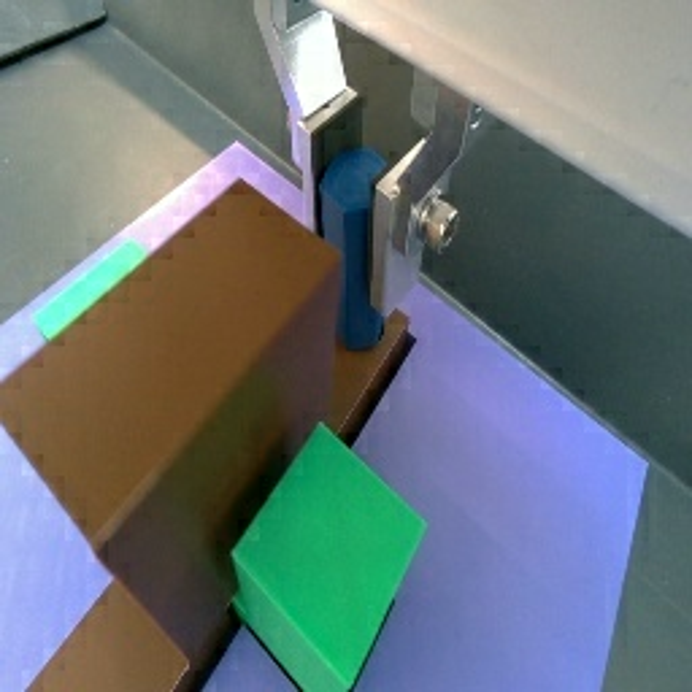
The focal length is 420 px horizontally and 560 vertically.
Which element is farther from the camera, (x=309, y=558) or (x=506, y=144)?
(x=506, y=144)

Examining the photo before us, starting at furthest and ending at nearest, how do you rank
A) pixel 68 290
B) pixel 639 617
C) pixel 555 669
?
1. pixel 639 617
2. pixel 555 669
3. pixel 68 290

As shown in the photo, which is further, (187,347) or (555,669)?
(555,669)

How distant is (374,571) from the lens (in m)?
0.087

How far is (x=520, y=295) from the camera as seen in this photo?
24.8 centimetres

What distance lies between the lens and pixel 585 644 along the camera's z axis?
0.134m

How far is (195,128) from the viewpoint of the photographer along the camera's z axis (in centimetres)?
32.1

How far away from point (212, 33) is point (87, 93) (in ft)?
0.347

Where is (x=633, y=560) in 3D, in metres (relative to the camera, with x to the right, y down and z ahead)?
(0.146, 0.080, 0.206)

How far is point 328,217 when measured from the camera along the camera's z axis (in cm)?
14.0

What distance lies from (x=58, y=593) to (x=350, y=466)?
98mm

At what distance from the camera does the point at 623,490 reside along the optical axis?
161 mm

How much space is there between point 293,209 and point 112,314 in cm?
14.7

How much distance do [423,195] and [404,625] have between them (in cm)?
9.9

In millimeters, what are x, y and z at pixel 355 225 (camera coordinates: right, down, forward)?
(5, -29, 136)

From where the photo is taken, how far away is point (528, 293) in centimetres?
24.5

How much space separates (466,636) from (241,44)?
304 mm

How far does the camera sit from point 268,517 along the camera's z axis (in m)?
0.090

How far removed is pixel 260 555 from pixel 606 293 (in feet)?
0.705

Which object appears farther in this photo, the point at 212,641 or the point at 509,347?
the point at 509,347

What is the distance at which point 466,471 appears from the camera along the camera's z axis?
15.8cm

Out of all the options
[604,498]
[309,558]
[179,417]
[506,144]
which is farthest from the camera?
[506,144]

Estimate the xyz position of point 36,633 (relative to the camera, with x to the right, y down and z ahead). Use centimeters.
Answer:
(-8.7, 6.2, 12.0)
